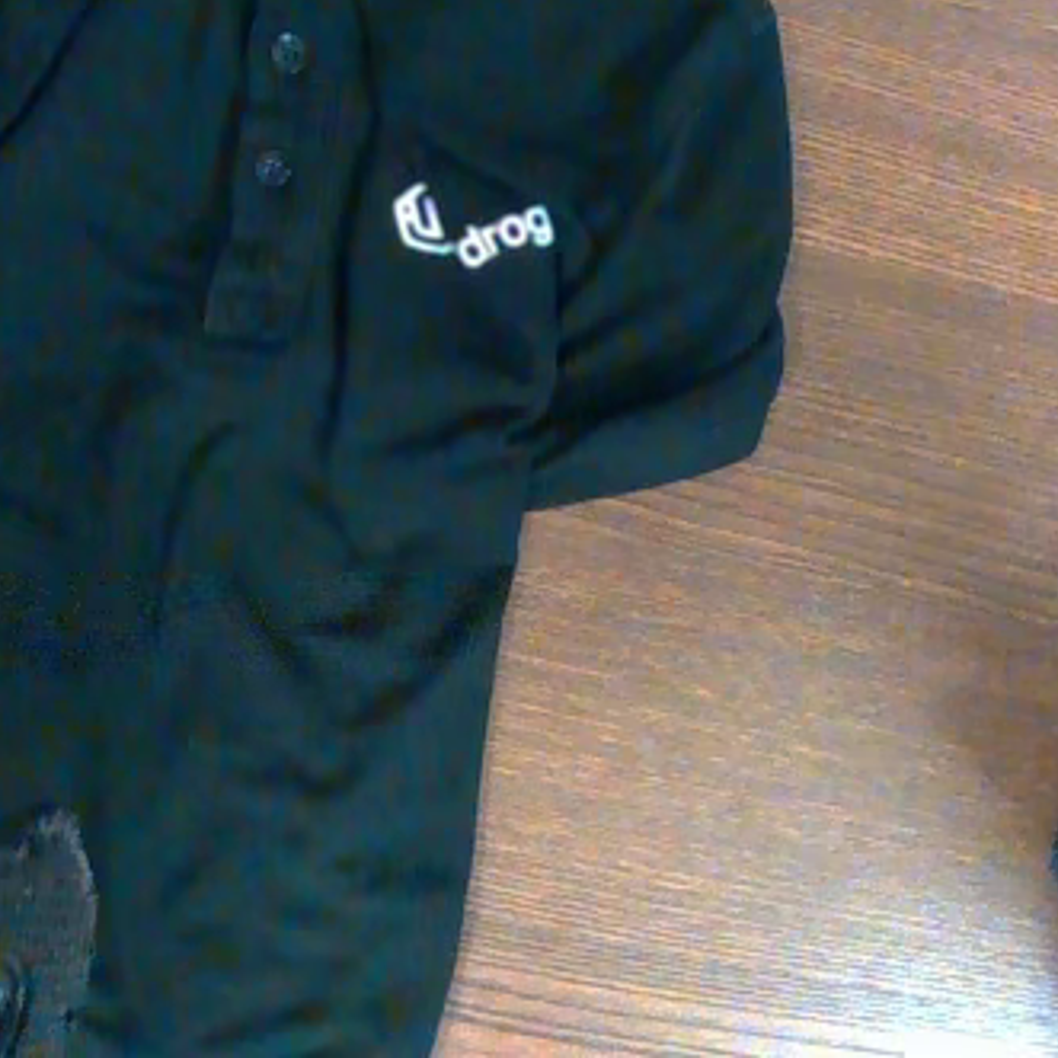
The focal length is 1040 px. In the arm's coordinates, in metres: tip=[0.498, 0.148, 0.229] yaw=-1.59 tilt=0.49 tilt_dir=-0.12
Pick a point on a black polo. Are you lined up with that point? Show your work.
Black polo: pixel (190, 241)
Spot straight below the gripper: (555, 610)
Offset right in the image ≈ -0.113 m
Offset up in the image ≈ 0.114 m
Image right, in the arm's axes = (cos(yaw), sin(yaw)) = (cos(-1.59), sin(-1.59)) = (-0.019, -1.000)
Image up, in the arm's axes = (-sin(yaw), cos(yaw)) = (1.000, -0.019)
Move = offset right · image right + offset up · image up = -0.113 · (-0.019, -1.000) + 0.114 · (1.000, -0.019) = (0.116, 0.111) m
New position = tip + move = (0.498, 0.148) + (0.116, 0.111) = (0.614, 0.259) m
Length of the move = √(0.116² + 0.111²) = 0.161 m
Lined up (within 0.02 m)? 0.161 ≥ 0.02, so no
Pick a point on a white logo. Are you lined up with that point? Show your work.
White logo: pixel (522, 228)
Spot straight below the gripper: (555, 610)
Offset right in the image ≈ -0.011 m
Offset up in the image ≈ 0.116 m
Image right, in the arm's axes = (cos(yaw), sin(yaw)) = (cos(-1.59), sin(-1.59)) = (-0.019, -1.000)
Image up, in the arm's axes = (-sin(yaw), cos(yaw)) = (1.000, -0.019)
Move = offset right · image right + offset up · image up = -0.011 · (-0.019, -1.000) + 0.116 · (1.000, -0.019) = (0.116, 0.009) m
New position = tip + move = (0.498, 0.148) + (0.116, 0.009) = (0.614, 0.157) m
Length of the move = √(0.116² + 0.009²) = 0.116 m
Lined up (within 0.02 m)? 0.116 ≥ 0.02, so no
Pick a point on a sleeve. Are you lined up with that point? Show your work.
Sleeve: pixel (672, 263)
Spot straight below the gripper: (555, 610)
Offset right in the image ≈ 0.034 m
Offset up in the image ≈ 0.107 m
Image right, in the arm's axes = (cos(yaw), sin(yaw)) = (cos(-1.59), sin(-1.59)) = (-0.019, -1.000)
Image up, in the arm's axes = (-sin(yaw), cos(yaw)) = (1.000, -0.019)
Move = offset right · image right + offset up · image up = 0.034 · (-0.019, -1.000) + 0.107 · (1.000, -0.019) = (0.106, -0.036) m
New position = tip + move = (0.498, 0.148) + (0.106, -0.036) = (0.604, 0.112) m
Length of the move = √(0.106² + (-0.036)²) = 0.112 m
Lined up (within 0.02 m)? 0.112 ≥ 0.02, so no
